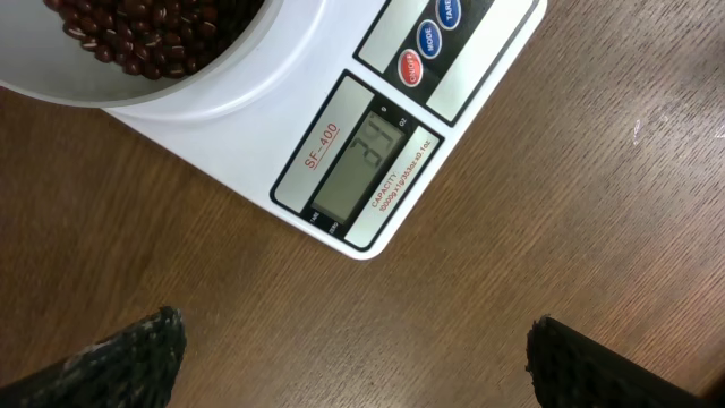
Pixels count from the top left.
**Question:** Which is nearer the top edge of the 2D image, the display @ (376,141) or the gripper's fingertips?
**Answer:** the display @ (376,141)

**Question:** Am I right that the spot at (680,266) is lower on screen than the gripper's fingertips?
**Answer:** no

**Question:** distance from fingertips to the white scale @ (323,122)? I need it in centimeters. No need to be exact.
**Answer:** 10 cm

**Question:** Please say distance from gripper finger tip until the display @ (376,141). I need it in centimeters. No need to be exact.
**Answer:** 10 cm

